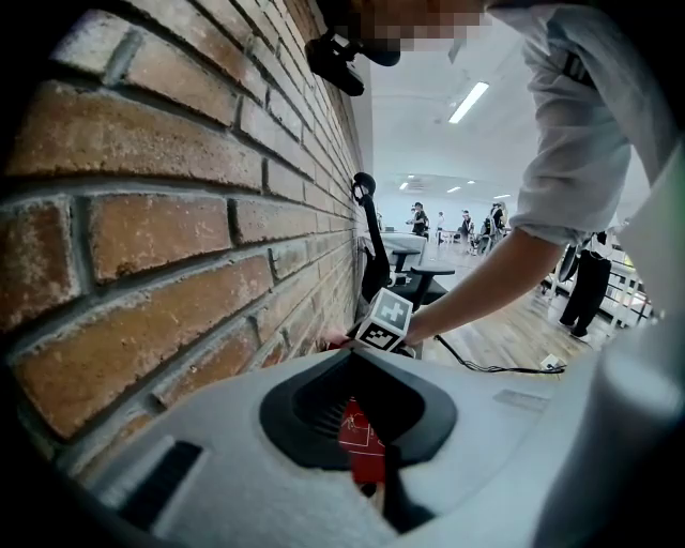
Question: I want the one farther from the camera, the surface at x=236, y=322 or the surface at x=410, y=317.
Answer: the surface at x=410, y=317

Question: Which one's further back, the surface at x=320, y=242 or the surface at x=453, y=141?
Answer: the surface at x=453, y=141

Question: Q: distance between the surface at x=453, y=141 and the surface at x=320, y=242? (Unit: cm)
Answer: 402.2 cm

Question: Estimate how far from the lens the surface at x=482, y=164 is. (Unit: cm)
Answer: 251.3 cm

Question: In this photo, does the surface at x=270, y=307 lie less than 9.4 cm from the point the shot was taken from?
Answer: no

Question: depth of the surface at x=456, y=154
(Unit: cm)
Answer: 258.6 cm

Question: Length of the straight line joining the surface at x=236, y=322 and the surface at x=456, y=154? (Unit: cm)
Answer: 437.3 cm

